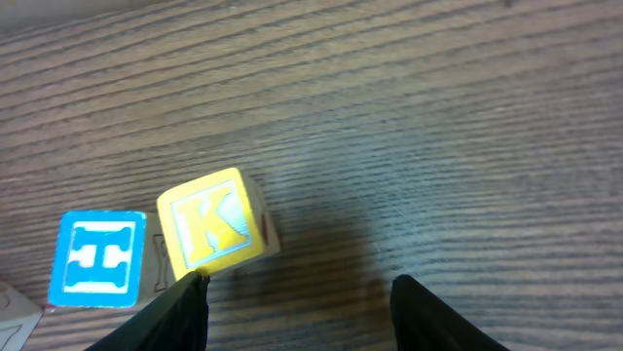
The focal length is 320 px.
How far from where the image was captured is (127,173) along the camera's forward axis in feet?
0.462

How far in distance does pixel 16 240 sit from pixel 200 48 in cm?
11.9

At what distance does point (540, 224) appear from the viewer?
121 mm

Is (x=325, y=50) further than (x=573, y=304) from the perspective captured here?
Yes

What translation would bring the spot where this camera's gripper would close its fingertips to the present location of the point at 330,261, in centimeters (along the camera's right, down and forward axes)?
(0.9, 0.0, 3.0)

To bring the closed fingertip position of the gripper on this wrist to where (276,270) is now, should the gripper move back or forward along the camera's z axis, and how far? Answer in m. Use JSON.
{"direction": "forward", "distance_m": 0.031}

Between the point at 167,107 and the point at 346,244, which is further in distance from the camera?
the point at 167,107

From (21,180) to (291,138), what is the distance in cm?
12.6

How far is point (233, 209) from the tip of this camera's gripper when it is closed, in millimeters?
35

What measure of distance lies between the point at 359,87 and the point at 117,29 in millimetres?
126

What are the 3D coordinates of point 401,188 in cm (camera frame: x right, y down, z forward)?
(3.8, 0.6, 12.9)

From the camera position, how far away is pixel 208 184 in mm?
106

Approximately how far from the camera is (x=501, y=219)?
0.123 meters

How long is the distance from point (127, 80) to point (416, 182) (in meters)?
0.142

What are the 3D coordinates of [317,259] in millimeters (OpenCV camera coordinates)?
(4, 34, 125)

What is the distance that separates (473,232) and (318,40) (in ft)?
0.350

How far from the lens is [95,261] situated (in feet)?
0.333

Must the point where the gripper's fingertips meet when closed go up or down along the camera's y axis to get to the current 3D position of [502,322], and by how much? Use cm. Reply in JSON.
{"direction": "down", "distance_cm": 1.9}

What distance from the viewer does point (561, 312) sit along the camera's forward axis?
11.4 cm

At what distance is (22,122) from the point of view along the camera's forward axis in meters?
0.151

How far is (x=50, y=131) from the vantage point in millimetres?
149

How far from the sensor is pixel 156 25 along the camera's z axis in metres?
0.157

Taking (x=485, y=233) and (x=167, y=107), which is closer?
(x=485, y=233)

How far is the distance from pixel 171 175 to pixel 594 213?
17.2cm

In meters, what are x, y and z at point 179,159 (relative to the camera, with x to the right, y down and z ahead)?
(-0.057, -0.006, 0.140)
